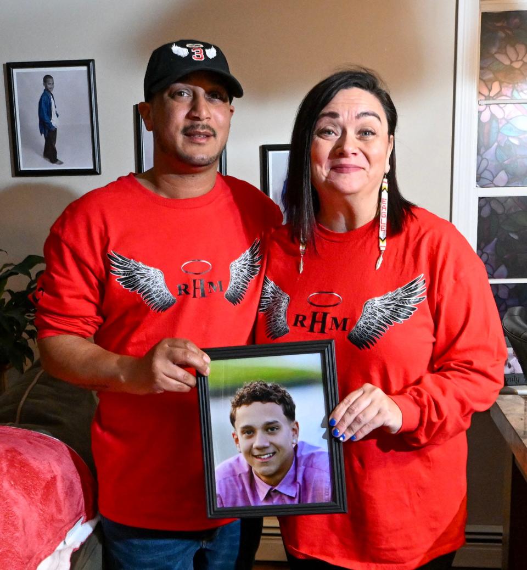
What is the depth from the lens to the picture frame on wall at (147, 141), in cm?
234.8
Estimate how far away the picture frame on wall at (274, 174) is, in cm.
233.2
